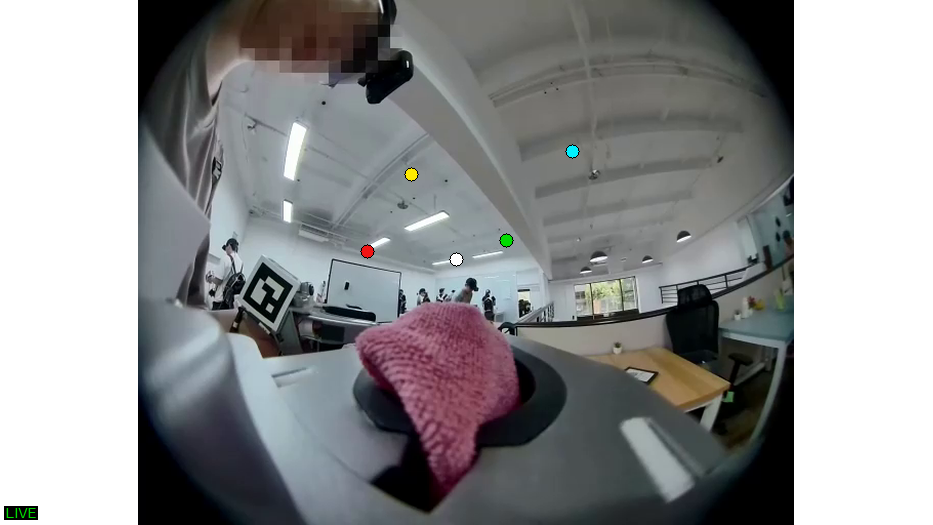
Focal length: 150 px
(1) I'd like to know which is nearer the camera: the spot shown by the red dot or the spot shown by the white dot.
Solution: That would be the spot shown by the red dot.
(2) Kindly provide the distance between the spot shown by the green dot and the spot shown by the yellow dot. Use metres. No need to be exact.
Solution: About 4.4 meters apart.
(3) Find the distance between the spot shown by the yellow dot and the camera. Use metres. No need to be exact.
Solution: Estimated at 2.9 meters.
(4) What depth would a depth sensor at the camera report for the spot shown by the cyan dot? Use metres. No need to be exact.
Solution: The spot shown by the cyan dot sits about 2.2 meters away.
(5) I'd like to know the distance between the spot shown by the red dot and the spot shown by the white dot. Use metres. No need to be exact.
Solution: Estimated: 3.7 meters.
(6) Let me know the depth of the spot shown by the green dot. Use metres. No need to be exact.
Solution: Close to 6.1 meters.
